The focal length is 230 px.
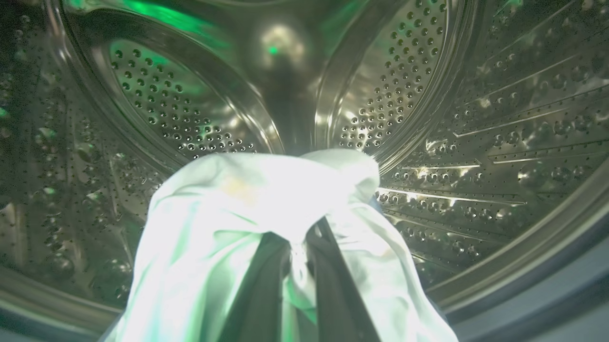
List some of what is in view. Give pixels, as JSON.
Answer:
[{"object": "clothes", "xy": [267, 199]}]

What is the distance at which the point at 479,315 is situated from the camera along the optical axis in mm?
138
